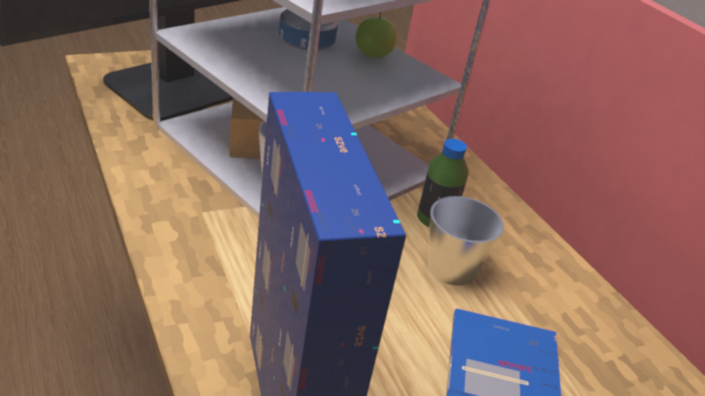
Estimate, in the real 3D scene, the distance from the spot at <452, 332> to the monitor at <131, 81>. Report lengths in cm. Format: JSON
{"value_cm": 69.3}
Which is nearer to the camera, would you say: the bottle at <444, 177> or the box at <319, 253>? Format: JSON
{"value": "box"}
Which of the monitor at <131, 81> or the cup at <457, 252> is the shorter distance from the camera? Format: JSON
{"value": "cup"}
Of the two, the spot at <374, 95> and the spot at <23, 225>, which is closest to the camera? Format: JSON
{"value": "spot at <374, 95>"}
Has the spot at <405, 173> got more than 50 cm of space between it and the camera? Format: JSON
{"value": true}
